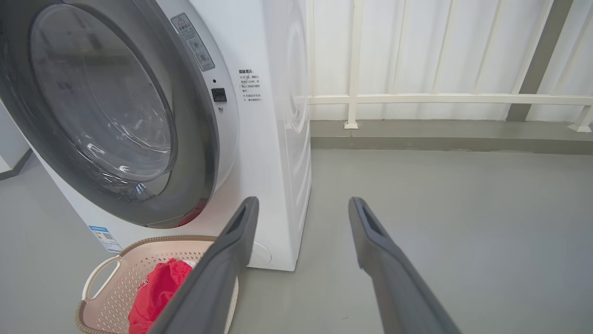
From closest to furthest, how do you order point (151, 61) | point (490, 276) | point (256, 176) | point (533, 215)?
point (151, 61) → point (256, 176) → point (490, 276) → point (533, 215)

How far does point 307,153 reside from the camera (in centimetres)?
69.4

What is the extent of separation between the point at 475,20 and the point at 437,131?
457mm

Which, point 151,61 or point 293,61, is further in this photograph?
point 293,61

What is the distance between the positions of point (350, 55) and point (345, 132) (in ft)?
1.102

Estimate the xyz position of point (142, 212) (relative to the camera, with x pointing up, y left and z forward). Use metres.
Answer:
(-0.094, 0.317, 0.454)

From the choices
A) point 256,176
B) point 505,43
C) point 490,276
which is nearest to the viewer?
point 256,176

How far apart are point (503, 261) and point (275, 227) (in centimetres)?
56.4

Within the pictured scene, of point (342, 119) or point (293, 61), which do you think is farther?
point (342, 119)

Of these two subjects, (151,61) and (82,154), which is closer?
(151,61)

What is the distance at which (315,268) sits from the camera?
569 millimetres

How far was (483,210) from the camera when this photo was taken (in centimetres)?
69.4

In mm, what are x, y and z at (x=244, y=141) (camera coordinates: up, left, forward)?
(42, 88, 375)

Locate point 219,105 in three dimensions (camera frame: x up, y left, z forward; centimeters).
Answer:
(9.9, 12.6, 36.6)

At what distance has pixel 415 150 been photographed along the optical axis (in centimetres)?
106.1

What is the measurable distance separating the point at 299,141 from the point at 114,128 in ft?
1.304

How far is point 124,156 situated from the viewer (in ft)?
1.523

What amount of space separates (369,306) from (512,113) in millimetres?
1172

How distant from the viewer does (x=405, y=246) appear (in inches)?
23.74

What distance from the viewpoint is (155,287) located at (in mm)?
417

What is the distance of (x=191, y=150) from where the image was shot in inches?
13.94

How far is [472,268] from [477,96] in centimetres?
81.2

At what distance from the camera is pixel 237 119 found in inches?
14.39
